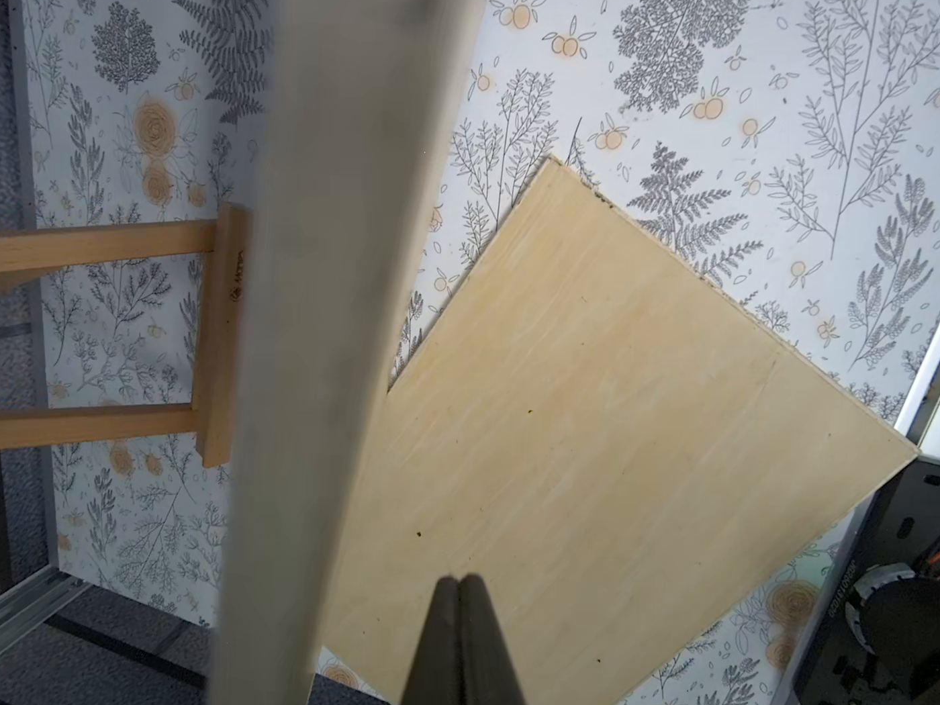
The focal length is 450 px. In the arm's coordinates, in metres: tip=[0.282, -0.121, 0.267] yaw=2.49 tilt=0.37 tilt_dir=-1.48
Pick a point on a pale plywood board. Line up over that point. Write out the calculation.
Pale plywood board: pixel (615, 450)
Going straight down, the gripper lands at: (540, 344)
Gap right in the picture ≈ 0.055 m
Gap up in the picture ≈ -0.072 m
Picture right, in the arm's axes = (cos(yaw), sin(yaw)) = (cos(2.49), sin(2.49)) = (-0.795, 0.606)
Picture up, in the arm's axes = (-sin(yaw), cos(yaw)) = (-0.606, -0.795)
Move = gap right × picture right + gap up × picture up = 0.055 × (-0.795, 0.606) + (-0.072) × (-0.606, -0.795) = (0.000, 0.091) m
Goal = tip + move = (0.282, -0.121) + (0.000, 0.091) = (0.282, -0.030) m
Length of the move = √(0.000² + 0.091²) = 0.091 m
Lined up before moving (within 0.02 m)? 0.091 ≥ 0.02, so no
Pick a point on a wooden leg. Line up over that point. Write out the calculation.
Wooden leg: pixel (225, 263)
Going straight down, the gripper lands at: (540, 344)
Gap right in the picture ≈ -0.214 m
Gap up in the picture ≈ 0.054 m
Picture right, in the arm's axes = (cos(yaw), sin(yaw)) = (cos(2.49), sin(2.49)) = (-0.795, 0.606)
Picture up, in the arm's axes = (-sin(yaw), cos(yaw)) = (-0.606, -0.795)
Move = gap right × picture right + gap up × picture up = -0.214 × (-0.795, 0.606) + 0.054 × (-0.606, -0.795) = (0.137, -0.173) m
Goal = tip + move = (0.282, -0.121) + (0.137, -0.173) = (0.419, -0.294) m
Length of the move = √(0.137² + (-0.173)²) = 0.221 m
Lined up before moving (within 0.02 m)? 0.221 ≥ 0.02, so no
